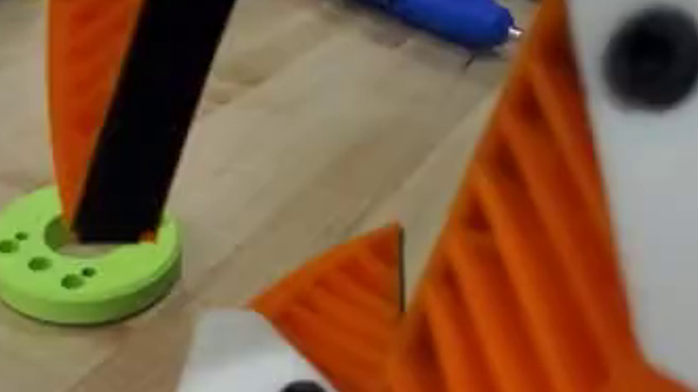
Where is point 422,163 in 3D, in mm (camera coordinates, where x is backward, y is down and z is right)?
(-519, -22, 51)

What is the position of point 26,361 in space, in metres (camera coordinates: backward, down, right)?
(-0.339, 0.072, -0.138)

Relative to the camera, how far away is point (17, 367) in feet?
1.104

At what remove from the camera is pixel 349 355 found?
11.3 cm

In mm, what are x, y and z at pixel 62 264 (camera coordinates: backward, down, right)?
(-361, 32, -131)

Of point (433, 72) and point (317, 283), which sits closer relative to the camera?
point (317, 283)

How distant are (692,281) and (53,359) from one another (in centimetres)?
32.2

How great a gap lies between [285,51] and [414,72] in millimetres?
104

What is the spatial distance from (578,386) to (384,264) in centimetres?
5.3

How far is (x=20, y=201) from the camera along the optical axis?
393mm

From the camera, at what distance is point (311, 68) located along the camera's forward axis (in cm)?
60.2

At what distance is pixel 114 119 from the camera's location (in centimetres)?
18.0

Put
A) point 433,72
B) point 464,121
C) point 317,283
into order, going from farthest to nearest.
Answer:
point 433,72 → point 464,121 → point 317,283

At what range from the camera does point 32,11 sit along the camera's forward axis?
598mm

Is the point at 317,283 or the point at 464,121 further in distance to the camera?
the point at 464,121

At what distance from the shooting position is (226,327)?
4.56 inches

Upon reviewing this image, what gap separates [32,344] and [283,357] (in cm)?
27.3

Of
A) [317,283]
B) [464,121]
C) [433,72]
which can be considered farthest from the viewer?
[433,72]

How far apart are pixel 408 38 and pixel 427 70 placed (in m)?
0.056

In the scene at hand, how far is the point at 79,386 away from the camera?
0.333 metres

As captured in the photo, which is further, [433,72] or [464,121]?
[433,72]

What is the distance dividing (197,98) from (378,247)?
0.071 metres

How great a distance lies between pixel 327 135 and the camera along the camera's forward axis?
527 millimetres
